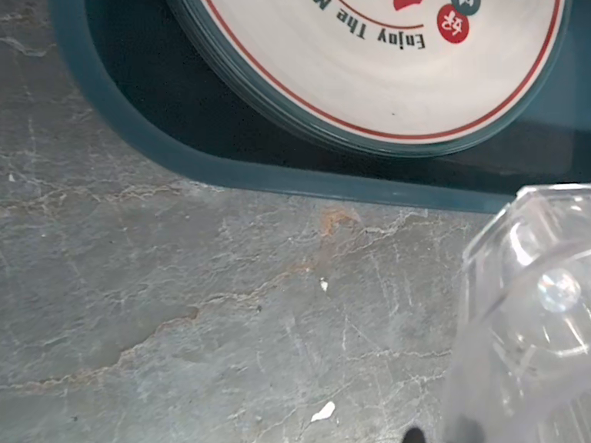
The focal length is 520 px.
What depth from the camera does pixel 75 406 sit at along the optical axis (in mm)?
231

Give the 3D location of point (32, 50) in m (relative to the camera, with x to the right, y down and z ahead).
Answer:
(-0.091, -0.061, 0.221)

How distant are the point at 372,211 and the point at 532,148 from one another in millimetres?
110

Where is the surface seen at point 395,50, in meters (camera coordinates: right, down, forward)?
(0.046, -0.073, 0.229)

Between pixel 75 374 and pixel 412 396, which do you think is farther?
pixel 412 396

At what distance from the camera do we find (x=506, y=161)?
0.916 ft

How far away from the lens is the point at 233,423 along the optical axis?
0.809 feet

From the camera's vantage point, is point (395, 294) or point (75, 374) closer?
point (75, 374)

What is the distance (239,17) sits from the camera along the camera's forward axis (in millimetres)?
201

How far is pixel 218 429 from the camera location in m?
0.245

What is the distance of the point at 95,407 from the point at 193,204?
0.252 feet

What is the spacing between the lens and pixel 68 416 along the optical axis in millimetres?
230

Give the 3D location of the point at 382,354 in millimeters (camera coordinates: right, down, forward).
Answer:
(45, 62, 265)

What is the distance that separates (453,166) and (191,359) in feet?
0.486

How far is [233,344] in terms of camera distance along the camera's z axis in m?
0.245

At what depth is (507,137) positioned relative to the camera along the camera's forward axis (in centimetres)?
27.9

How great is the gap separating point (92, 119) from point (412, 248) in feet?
0.493

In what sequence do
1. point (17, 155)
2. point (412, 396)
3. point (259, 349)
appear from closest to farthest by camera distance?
point (17, 155) < point (259, 349) < point (412, 396)

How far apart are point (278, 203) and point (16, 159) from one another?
9.5 centimetres

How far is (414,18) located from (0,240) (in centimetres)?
17.8

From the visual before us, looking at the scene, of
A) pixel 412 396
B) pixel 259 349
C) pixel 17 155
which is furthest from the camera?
pixel 412 396

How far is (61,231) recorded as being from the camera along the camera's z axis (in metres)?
0.226
